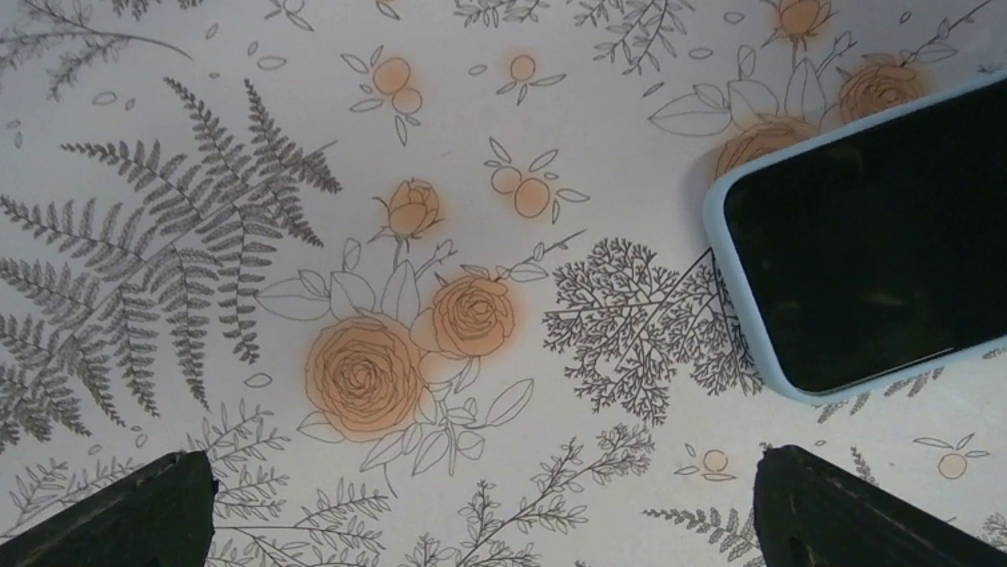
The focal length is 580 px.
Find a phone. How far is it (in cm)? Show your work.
Pixel: (870, 224)
Edges: (860, 120), (943, 364)
Size in pixels = √((943 - 860)² + (364 - 120)²) = 258 px
True size ≈ 7.7 cm
Depth = focal length × true size / size in pixels = 580 × 7.7 / 258 = 17.3 cm
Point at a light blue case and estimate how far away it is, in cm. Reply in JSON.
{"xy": [752, 324], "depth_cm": 17.5}
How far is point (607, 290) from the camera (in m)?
0.186
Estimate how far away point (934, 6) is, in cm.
18.0
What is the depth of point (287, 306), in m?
0.192
